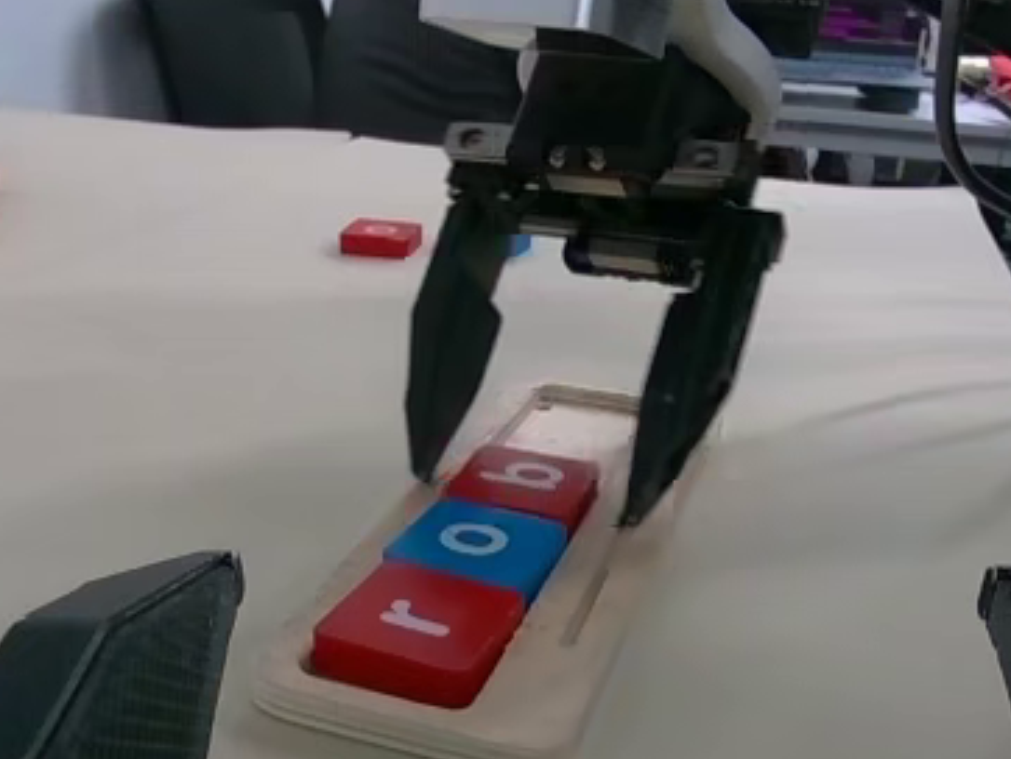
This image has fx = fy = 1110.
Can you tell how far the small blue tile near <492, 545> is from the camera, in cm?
22.4 cm.
